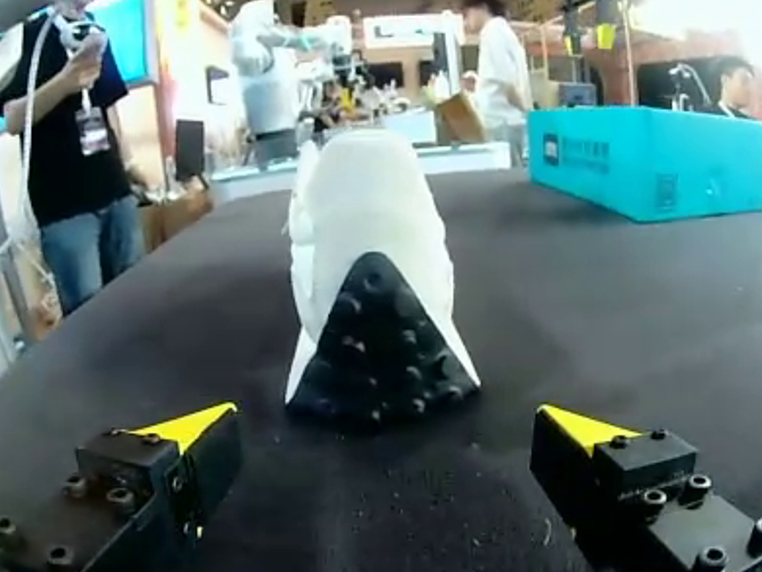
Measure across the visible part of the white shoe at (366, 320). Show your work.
Actual size ≈ 11.6 cm
Edges: (327, 145), (389, 421)
Size in pixels = √((389 − 327)² + (421 − 145)²) = 283 px
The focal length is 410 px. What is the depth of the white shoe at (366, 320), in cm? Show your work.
Distance = focal length × actual size / size in pixels = 410 × 11.6 / 283 = 16.8 cm
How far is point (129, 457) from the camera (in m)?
0.065
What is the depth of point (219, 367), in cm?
23.1
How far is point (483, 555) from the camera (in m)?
0.105
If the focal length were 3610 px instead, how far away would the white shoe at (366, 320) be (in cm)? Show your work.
Distance = focal length × actual size / size in pixels = 3610 × 11.6 / 283 = 148.0 cm
